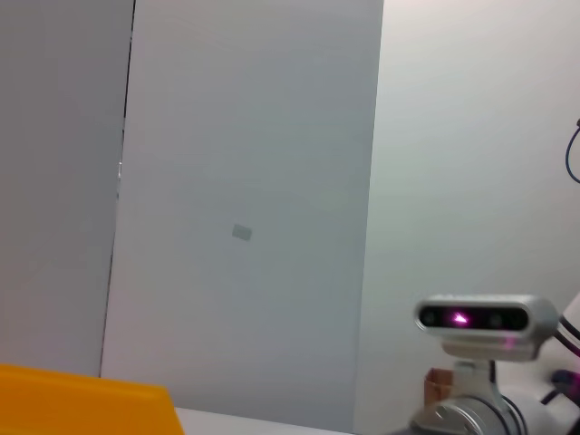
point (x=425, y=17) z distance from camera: 2.57 m
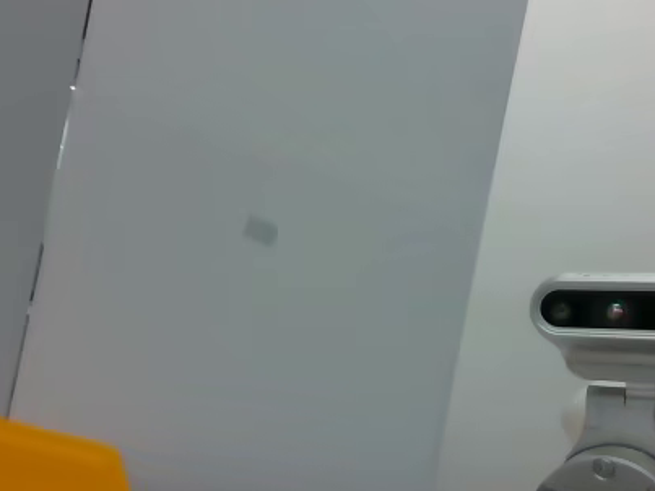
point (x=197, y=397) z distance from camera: 0.91 m
